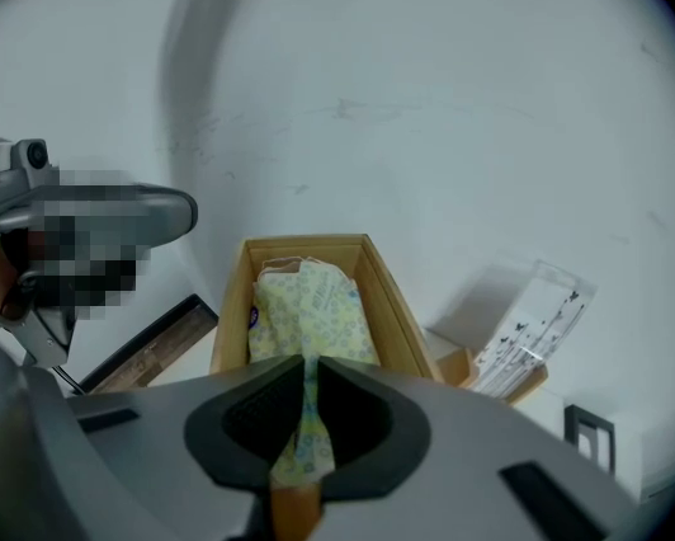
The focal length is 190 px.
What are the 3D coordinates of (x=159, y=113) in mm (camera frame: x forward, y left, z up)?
(229, 370, 339)

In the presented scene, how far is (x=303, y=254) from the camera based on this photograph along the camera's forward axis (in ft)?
0.553

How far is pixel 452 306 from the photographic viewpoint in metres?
0.172

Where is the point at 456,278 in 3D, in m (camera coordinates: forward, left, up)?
(0.157, -0.104, -0.008)

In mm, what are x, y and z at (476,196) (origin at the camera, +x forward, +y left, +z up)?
(117, -99, 51)

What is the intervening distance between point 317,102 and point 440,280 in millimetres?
187

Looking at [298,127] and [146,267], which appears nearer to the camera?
[298,127]

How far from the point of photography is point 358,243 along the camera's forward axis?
16.9 centimetres

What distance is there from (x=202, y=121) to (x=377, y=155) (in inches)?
10.60

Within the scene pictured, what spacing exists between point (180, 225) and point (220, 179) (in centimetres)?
22.8

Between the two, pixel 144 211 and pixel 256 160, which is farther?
pixel 256 160

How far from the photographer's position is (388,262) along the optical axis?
184 millimetres

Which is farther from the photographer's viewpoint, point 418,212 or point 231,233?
point 231,233

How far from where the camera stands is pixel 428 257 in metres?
0.161

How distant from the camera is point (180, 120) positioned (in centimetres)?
21.3

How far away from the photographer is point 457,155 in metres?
0.109

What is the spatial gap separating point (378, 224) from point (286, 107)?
14.2cm

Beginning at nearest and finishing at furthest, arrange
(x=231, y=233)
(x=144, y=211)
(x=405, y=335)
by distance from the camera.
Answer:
1. (x=144, y=211)
2. (x=405, y=335)
3. (x=231, y=233)

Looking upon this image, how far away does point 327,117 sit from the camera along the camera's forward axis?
0.134 m

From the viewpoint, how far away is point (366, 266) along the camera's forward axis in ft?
0.534

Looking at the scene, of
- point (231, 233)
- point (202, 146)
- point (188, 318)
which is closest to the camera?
point (202, 146)

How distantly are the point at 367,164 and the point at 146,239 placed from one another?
0.516ft

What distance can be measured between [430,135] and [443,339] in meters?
0.194
